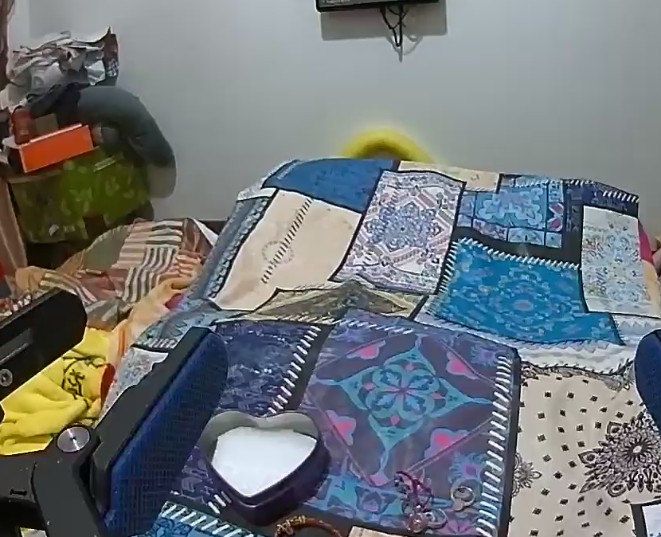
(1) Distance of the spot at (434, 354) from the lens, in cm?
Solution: 48.3
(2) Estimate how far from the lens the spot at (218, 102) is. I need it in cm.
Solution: 175.4
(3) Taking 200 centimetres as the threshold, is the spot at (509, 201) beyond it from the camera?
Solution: No
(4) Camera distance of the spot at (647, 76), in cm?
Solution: 124.5
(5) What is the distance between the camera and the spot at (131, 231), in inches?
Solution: 52.3
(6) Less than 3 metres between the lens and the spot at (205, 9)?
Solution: Yes
